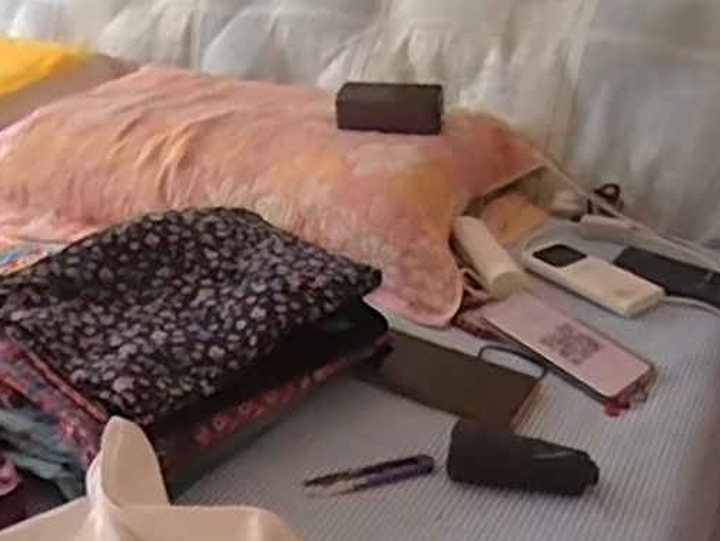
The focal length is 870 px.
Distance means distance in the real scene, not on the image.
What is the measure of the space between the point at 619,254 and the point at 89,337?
2.107ft

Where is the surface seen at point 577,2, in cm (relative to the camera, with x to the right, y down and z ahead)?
(28.8, -35.6, 114.7)

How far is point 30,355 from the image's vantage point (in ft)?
2.14

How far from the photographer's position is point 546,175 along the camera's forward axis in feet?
3.82

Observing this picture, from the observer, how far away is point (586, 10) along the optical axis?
3.765 ft

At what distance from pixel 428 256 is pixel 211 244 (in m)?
0.25

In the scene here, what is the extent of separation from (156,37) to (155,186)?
0.51m

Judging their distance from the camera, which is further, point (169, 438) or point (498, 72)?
point (498, 72)

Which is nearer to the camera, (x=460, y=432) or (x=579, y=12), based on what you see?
(x=460, y=432)

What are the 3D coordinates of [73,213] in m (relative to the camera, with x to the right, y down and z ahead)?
(-0.358, -0.071, 1.077)

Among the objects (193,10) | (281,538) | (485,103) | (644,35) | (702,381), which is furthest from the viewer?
(193,10)

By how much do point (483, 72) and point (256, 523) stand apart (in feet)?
2.73

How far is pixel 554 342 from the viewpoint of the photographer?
0.83m

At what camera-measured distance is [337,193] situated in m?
0.94

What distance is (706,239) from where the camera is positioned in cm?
110.2

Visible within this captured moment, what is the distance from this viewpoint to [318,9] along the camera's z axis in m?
1.37

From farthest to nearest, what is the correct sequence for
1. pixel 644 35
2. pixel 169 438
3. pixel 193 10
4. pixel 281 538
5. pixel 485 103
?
pixel 193 10
pixel 485 103
pixel 644 35
pixel 169 438
pixel 281 538

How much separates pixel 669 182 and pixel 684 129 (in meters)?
0.07

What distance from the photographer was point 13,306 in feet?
2.17

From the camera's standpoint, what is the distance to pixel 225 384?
643 millimetres

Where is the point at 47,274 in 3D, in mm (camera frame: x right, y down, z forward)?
(-253, 3, 699)

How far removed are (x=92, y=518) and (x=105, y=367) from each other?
0.11 metres
